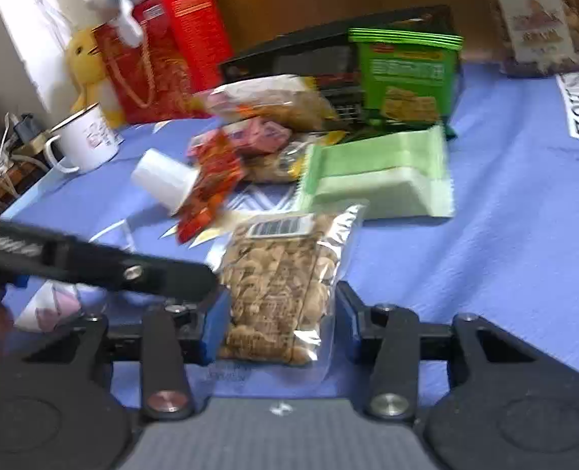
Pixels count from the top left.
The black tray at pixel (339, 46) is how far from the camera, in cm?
The camera is 26.2 cm from the black tray at pixel (339, 46).
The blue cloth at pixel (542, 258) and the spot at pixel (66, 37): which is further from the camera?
I think the spot at pixel (66, 37).
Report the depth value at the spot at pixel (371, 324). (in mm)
100 mm.
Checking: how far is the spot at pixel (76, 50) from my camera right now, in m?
Maybe 0.543 m.
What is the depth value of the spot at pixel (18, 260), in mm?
Close to 107 mm.
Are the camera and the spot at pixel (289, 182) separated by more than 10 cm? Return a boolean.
true
